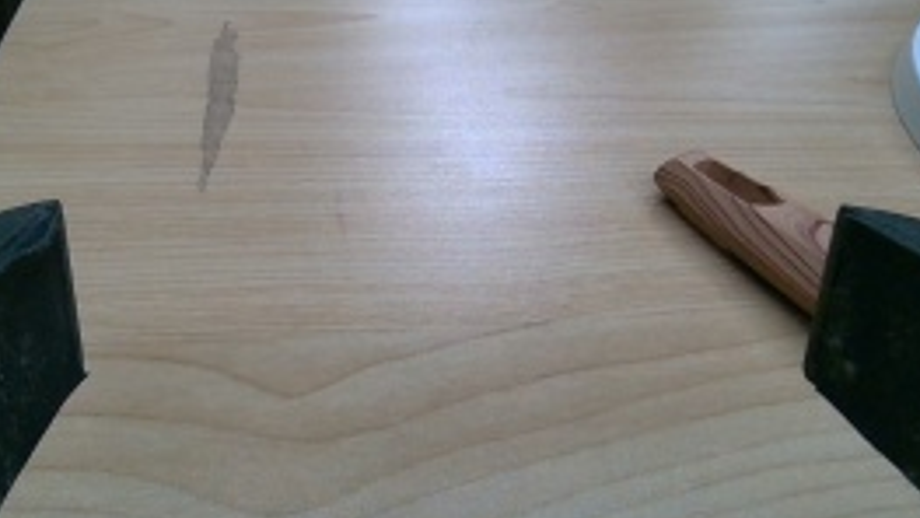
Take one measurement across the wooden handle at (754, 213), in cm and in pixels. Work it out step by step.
Actual size ≈ 1.7 cm
Opposite edges: (728, 249), (772, 190)
Apparent size = sqrt((772 - 728)^2 + (249 - 190)^2) = 74 px
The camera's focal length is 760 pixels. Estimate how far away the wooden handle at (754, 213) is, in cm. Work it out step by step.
Depth = focal length * actual size / apparent size = 760 * 1.7 / 74 = 17.5 cm
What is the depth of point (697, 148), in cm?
21.7
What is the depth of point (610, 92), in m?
0.24
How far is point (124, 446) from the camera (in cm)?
14.2
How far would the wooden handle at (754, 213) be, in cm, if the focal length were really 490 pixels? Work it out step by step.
Depth = focal length * actual size / apparent size = 490 * 1.7 / 74 = 11.3 cm
